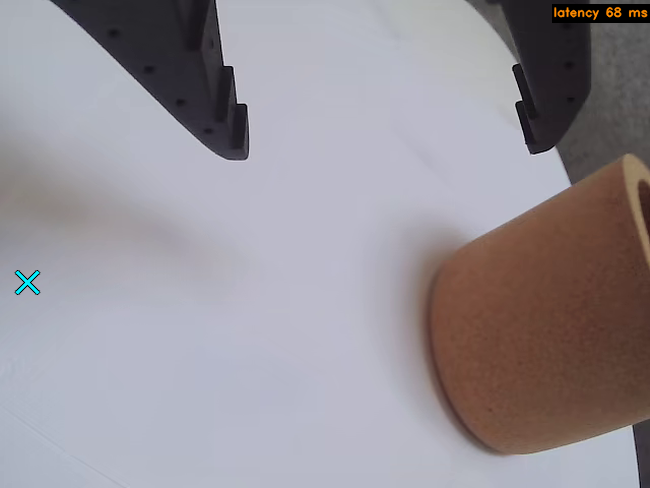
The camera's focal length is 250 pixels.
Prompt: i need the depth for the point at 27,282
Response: approx. 11.7 centimetres

